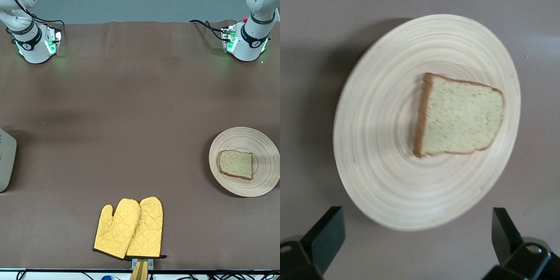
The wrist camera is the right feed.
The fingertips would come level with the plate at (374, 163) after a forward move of 16cm.
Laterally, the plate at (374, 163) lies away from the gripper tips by 7cm left.
